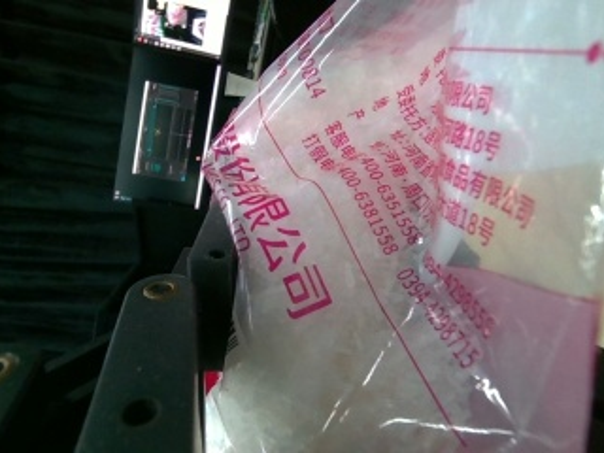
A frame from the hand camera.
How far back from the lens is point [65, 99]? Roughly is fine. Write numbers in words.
one hundred fifty-five centimetres
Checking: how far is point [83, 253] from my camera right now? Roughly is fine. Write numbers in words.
one hundred sixty-nine centimetres
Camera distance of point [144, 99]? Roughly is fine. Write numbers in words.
one hundred forty-three centimetres
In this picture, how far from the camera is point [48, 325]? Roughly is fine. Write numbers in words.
one hundred seventy-two centimetres
